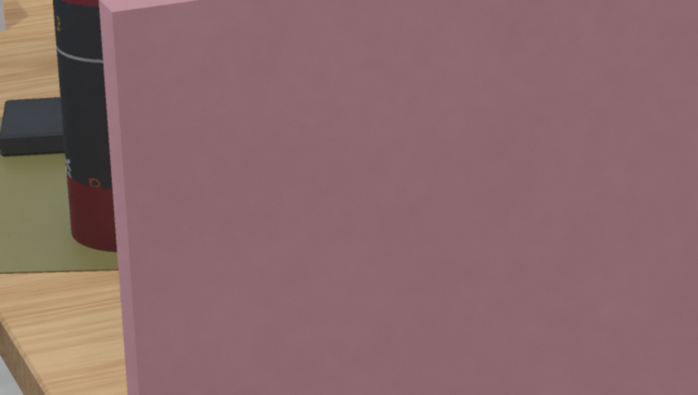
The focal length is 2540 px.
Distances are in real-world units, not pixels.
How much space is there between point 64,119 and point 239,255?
0.437 metres

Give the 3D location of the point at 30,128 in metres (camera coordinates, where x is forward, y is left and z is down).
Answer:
(1.644, 0.206, -0.044)

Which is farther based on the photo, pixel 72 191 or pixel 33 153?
pixel 33 153

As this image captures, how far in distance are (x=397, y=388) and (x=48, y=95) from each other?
27.52 inches

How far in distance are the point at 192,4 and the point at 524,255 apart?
0.198m

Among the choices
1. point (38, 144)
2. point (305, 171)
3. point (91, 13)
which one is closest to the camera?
point (305, 171)

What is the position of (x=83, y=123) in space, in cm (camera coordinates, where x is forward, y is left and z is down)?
(146.2, 15.3, -4.3)

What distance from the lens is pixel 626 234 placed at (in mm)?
1128

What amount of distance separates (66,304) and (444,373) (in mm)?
362

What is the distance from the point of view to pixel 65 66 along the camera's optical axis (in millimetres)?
1459

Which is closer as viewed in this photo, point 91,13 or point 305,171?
point 305,171

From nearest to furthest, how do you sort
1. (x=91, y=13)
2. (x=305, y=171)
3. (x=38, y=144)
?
(x=305, y=171), (x=91, y=13), (x=38, y=144)

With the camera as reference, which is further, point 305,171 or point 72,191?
point 72,191

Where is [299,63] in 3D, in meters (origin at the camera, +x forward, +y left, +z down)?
(1.044, 0.020, -0.055)

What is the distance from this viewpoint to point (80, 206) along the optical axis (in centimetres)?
148.7

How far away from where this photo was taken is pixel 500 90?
3.547 feet

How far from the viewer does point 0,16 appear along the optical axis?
1.891m

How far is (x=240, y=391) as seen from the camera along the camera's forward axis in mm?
1086

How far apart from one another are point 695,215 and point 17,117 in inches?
25.55

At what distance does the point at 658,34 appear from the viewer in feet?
3.606

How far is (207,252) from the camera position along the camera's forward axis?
41.65 inches

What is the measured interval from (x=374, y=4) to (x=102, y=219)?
18.44 inches

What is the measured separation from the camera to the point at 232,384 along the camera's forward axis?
1.083m
